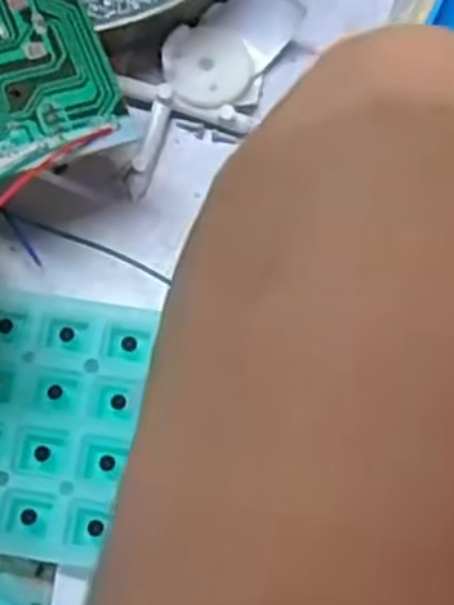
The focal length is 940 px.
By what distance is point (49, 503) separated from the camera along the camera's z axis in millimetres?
210

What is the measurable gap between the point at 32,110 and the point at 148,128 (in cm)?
3.7

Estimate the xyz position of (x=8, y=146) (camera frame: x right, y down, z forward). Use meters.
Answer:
(-0.049, -0.035, 0.205)

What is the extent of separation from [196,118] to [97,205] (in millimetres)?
35

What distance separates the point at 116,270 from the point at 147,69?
0.06 metres

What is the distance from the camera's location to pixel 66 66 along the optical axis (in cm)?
21.5

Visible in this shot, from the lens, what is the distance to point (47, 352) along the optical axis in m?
0.22

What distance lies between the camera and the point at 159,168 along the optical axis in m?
0.24

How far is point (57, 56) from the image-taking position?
21.6 centimetres

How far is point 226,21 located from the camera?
0.801 ft

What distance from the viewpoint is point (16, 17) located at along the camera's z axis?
0.719 ft

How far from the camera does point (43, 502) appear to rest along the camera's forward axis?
210 millimetres

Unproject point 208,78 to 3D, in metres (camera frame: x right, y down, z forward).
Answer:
(-0.005, -0.058, 0.241)

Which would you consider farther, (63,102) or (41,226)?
(41,226)

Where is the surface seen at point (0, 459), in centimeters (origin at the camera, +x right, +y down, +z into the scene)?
(-5.1, 3.6, 21.3)

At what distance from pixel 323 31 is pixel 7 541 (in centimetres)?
15.3

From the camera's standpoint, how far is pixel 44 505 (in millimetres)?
210

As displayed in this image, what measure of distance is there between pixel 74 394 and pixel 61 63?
78 mm

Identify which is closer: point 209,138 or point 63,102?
point 63,102

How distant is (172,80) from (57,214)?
46mm
